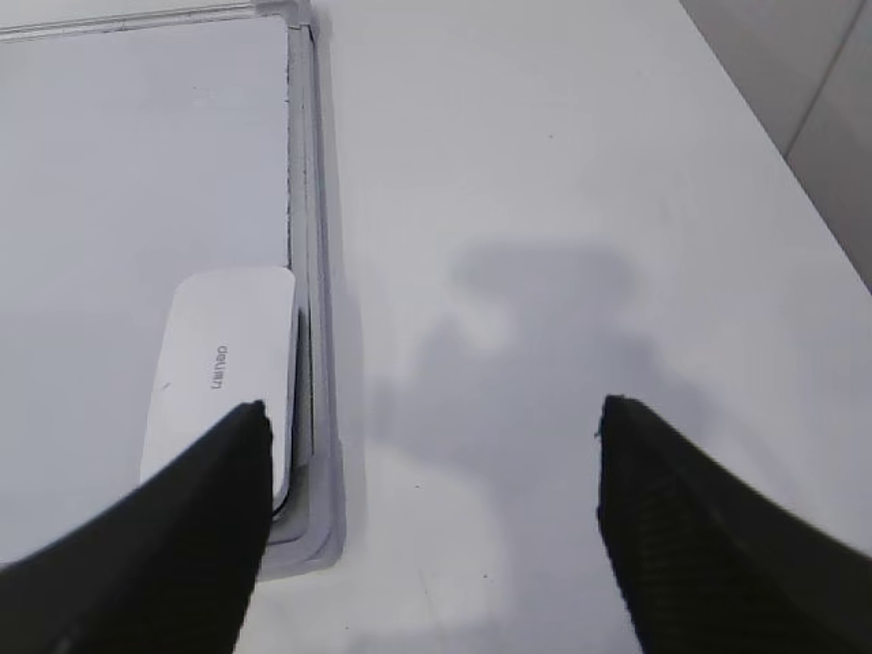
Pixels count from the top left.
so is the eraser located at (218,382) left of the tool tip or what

Yes.

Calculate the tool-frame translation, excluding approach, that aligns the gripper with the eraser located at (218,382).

Left by 95 millimetres, down by 88 millimetres.

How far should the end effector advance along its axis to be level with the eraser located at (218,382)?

About 168 millimetres.

